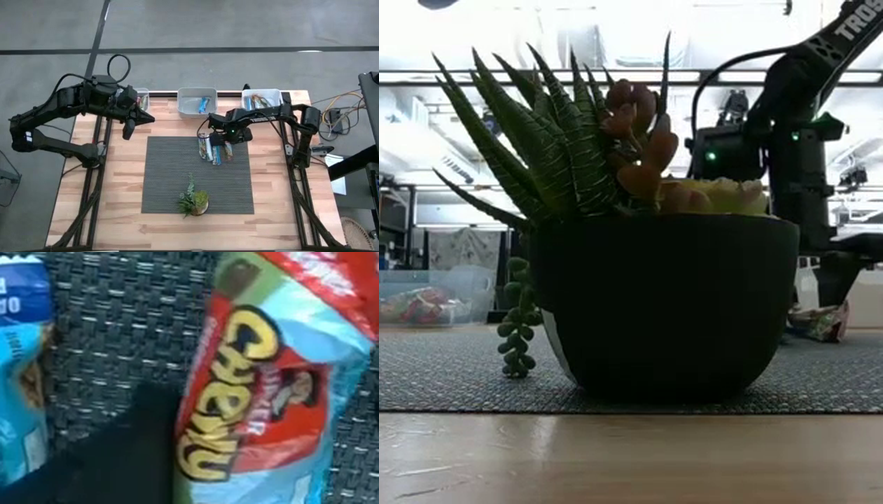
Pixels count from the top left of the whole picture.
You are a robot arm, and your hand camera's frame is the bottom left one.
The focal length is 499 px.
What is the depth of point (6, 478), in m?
0.096
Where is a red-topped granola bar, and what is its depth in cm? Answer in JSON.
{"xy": [271, 412], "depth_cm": 8.1}
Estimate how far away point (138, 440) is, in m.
0.077
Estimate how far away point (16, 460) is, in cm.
9.6
